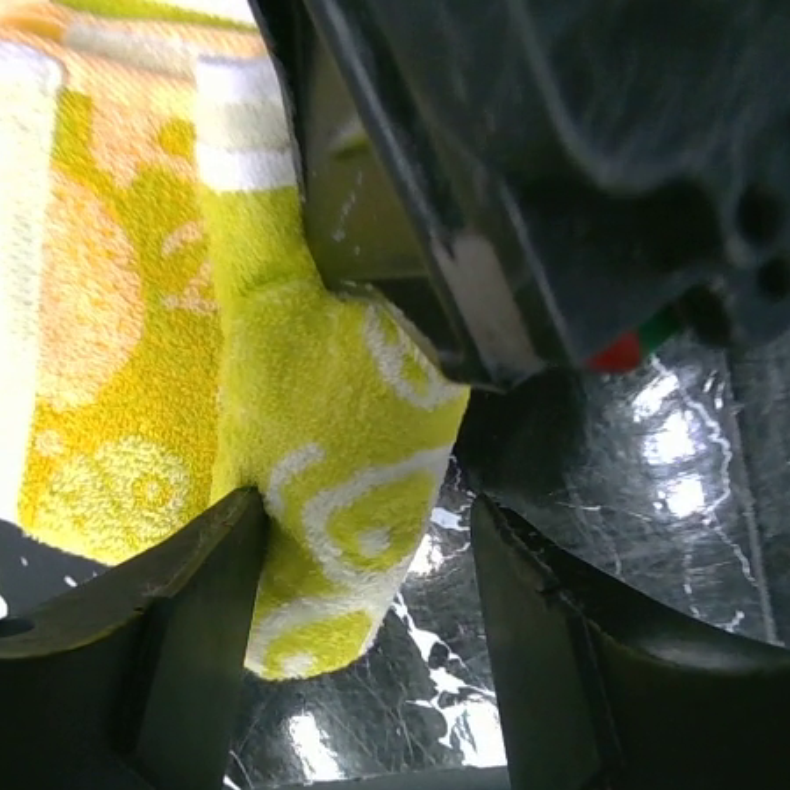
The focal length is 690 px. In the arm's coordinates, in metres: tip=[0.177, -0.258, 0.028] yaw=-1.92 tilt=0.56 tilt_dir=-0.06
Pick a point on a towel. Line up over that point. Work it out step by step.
Towel: pixel (155, 359)
Going straight down, the gripper lands at: (366, 516)
Gap right in the image ~ -0.048 m
Gap up in the image ~ 0.032 m
Image right, in the arm's axes = (cos(yaw), sin(yaw)) = (cos(-1.92), sin(-1.92)) = (-0.342, -0.940)
Image up, in the arm's axes = (-sin(yaw), cos(yaw)) = (0.940, -0.342)
Move = gap right * image right + gap up * image up = -0.048 * (-0.342, -0.940) + 0.032 * (0.940, -0.342) = (0.046, 0.034) m
Target = tip + move = (0.177, -0.258) + (0.046, 0.034) = (0.223, -0.224) m
Distance to move = sqrt(0.046**2 + 0.034**2) = 0.057 m
Lined up already (within 0.02 m)? 0.057 >= 0.02, so no
